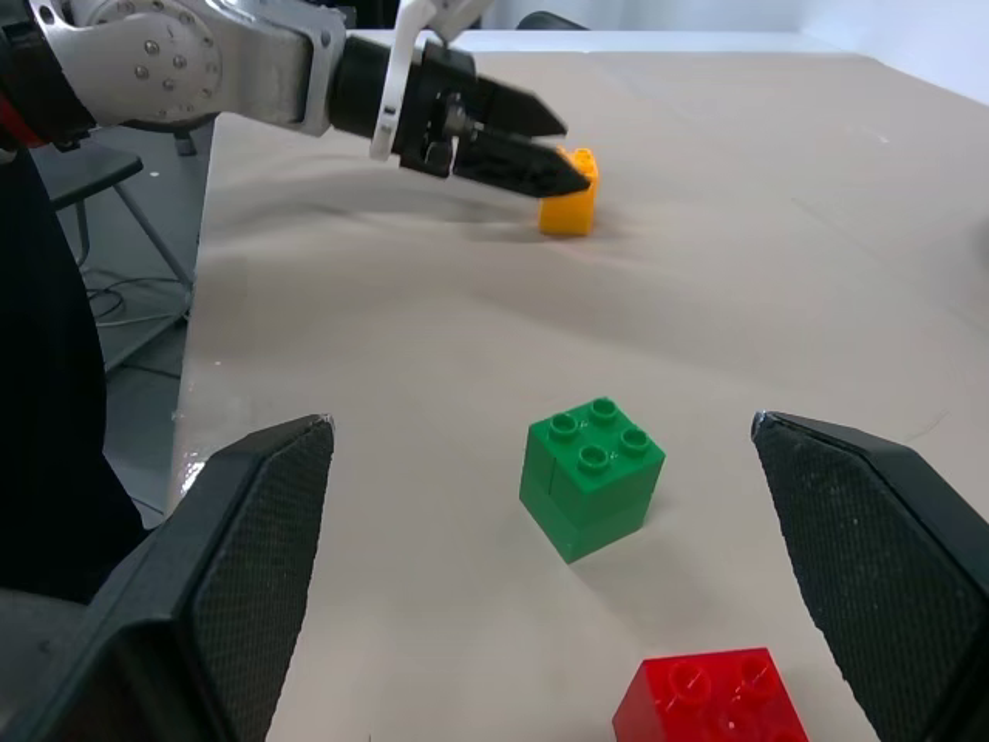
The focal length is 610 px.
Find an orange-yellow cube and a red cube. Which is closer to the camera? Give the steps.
Orange-yellow cube: at (570, 209), depth ~ 34.3 cm
Red cube: at (713, 699), depth ~ 12.9 cm
Compare the depths: 12.9 < 34.3
Closer to the camera: red cube
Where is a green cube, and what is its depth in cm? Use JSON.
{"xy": [592, 478], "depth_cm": 17.5}
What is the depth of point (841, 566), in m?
0.08
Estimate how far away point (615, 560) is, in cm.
19.5
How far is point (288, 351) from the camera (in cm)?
26.7
